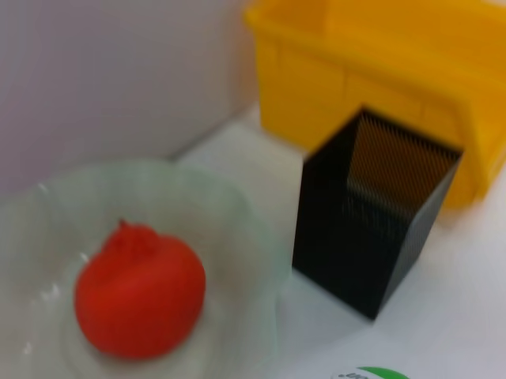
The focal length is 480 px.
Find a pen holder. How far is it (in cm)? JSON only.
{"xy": [370, 212], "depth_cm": 28.5}
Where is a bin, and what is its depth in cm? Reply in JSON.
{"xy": [395, 55], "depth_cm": 47.7}
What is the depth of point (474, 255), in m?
0.399
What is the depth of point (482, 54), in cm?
42.9
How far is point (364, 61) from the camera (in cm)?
36.2
